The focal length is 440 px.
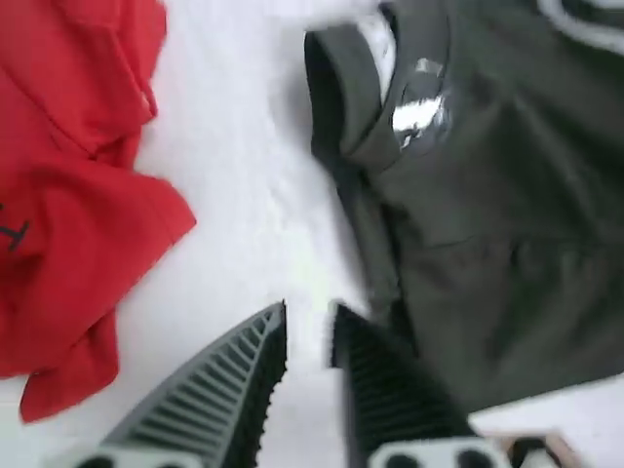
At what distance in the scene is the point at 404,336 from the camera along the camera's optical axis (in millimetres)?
240

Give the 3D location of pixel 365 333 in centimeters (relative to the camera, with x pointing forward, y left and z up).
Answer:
(11.5, -1.4, -2.6)

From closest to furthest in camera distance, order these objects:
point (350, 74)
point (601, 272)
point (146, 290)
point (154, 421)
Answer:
point (154, 421) → point (350, 74) → point (601, 272) → point (146, 290)

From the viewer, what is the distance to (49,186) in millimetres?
206

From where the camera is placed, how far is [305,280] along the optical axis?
241 millimetres

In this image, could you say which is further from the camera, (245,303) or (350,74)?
(245,303)

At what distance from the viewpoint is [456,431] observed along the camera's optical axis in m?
0.083

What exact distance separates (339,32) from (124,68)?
0.320 ft

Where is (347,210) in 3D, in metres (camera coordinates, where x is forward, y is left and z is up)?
(0.228, -0.018, 0.012)

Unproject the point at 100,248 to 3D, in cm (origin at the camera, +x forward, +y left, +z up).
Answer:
(21.8, 10.4, -0.7)

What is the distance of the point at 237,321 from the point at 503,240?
149 millimetres

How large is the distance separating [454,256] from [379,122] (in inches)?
3.15

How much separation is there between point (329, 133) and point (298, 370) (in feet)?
0.439

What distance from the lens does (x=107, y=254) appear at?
21.9 cm

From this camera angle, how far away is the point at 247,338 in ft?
0.368

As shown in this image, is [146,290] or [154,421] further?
[146,290]

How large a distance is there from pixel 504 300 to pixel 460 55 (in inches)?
4.89

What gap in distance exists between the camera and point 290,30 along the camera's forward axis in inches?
8.42

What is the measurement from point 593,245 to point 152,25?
23.9cm

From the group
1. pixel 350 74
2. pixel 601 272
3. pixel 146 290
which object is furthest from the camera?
pixel 146 290

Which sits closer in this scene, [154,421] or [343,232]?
[154,421]

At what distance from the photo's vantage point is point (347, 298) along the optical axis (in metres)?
0.240

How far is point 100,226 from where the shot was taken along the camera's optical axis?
0.216 meters
